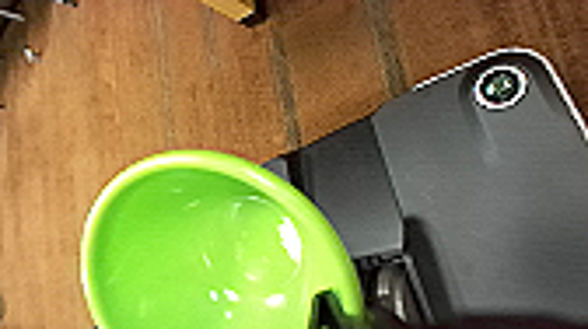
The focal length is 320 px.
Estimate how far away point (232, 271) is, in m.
0.166
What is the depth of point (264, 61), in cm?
100.6
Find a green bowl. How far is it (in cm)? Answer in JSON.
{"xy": [211, 253], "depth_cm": 16.7}
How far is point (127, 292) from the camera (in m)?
0.151
